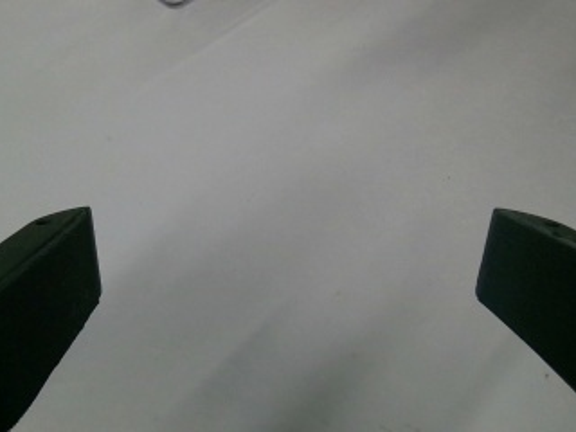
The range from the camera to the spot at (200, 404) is 13cm.
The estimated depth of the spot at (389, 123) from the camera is 19cm.
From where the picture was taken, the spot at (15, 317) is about 6cm away.
